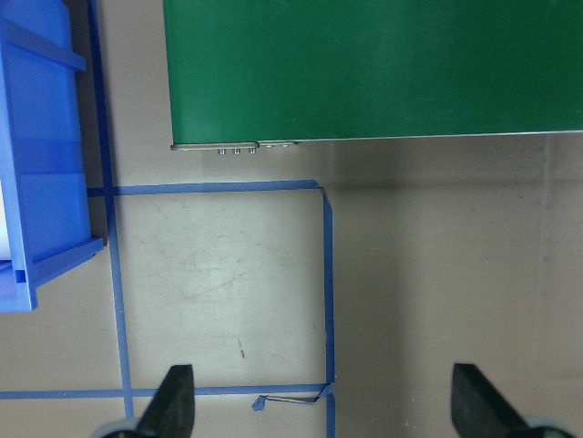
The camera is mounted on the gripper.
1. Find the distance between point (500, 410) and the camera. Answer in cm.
11.4
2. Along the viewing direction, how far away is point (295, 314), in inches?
19.0
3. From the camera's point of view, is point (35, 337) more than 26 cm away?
yes
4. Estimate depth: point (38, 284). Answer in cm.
35.2
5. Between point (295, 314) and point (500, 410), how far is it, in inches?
14.9
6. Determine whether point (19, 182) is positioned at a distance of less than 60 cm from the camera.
yes
